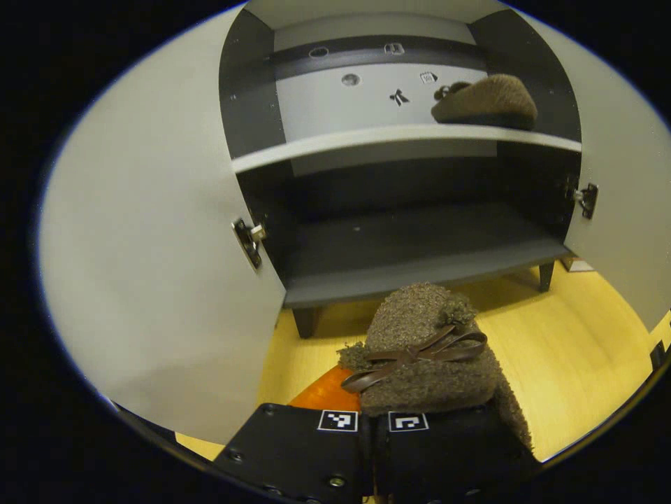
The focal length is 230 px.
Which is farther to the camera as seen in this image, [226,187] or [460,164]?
[460,164]

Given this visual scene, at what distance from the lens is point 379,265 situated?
0.302 meters

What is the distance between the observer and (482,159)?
387 mm

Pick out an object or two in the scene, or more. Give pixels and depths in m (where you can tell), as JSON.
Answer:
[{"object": "white shelf", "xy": [319, 143], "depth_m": 0.180}, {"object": "matching slipper", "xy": [486, 101], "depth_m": 0.158}, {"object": "dark bottom shelf", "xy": [416, 246], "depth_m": 0.323}, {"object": "ribbon bow", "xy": [425, 354]}]

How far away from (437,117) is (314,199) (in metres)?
0.314

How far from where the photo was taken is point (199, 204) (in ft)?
0.501

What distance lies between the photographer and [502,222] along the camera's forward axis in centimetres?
32.2

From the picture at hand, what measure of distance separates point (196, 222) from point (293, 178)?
343 mm

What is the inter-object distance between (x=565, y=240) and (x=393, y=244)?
0.304 metres

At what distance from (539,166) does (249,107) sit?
49.3cm

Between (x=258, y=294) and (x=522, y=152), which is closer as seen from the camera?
(x=258, y=294)

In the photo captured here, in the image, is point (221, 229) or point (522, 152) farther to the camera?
point (522, 152)

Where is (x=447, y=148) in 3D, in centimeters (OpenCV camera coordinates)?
(23.1, -25.7, 39.0)

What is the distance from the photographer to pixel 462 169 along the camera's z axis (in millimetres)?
405

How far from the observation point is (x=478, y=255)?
266mm

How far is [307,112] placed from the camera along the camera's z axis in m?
0.369

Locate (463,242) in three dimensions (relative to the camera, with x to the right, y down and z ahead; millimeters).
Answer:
(195, -17, 302)

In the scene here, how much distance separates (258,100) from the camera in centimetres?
27.1
